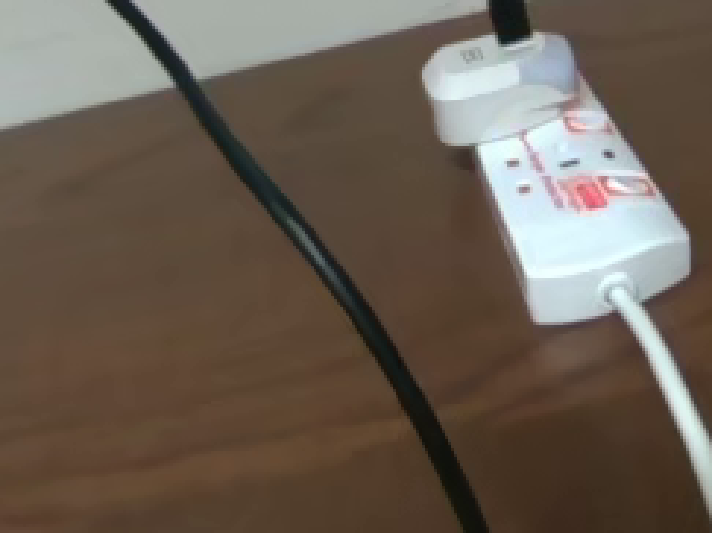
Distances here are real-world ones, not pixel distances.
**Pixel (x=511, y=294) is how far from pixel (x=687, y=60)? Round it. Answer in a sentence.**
The straight-line distance between pixel (x=687, y=60) and pixel (x=511, y=294) is 0.21 m.

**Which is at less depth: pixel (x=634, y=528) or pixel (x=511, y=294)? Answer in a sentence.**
Of pixel (x=634, y=528) and pixel (x=511, y=294), the shallower in depth is pixel (x=634, y=528).

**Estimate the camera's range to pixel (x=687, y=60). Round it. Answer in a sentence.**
Measured from the camera, pixel (x=687, y=60) is 0.50 m away.

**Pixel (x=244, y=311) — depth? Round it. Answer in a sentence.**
The estimated depth of pixel (x=244, y=311) from the camera is 0.41 m.

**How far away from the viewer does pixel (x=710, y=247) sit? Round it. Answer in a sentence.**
In camera coordinates, pixel (x=710, y=247) has a depth of 0.37 m.

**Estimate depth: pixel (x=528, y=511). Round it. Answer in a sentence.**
Pixel (x=528, y=511) sits 0.30 m from the camera.

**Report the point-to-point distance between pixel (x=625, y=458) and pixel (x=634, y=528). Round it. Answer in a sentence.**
Measured in 3D, the distance from pixel (x=625, y=458) to pixel (x=634, y=528) is 0.03 m.

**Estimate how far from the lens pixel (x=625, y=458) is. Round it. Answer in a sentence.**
Seen from the camera, pixel (x=625, y=458) lies at a depth of 0.30 m.

